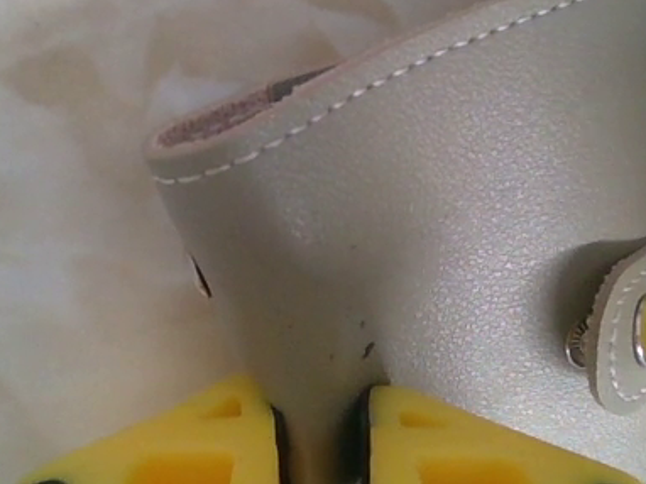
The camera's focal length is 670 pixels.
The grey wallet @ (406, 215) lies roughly 3.3 cm from the fingertips.
